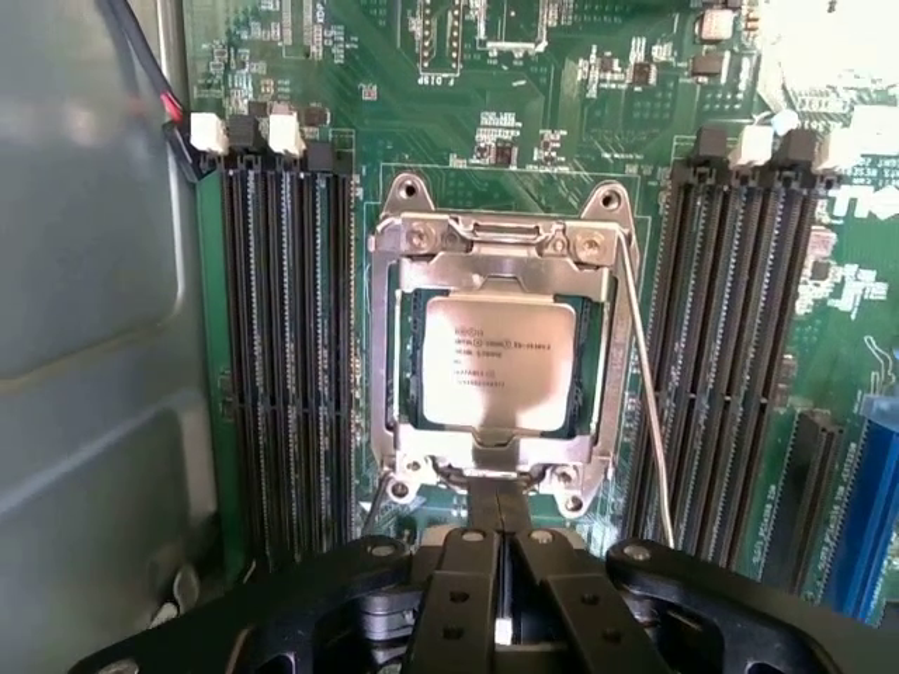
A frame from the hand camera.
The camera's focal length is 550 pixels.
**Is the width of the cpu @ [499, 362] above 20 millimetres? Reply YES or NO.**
YES

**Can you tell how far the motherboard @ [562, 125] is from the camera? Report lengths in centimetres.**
About 15.0 centimetres

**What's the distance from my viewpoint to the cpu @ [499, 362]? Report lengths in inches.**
About 6.3 inches

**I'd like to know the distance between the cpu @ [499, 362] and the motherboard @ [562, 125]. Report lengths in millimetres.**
About 68 millimetres

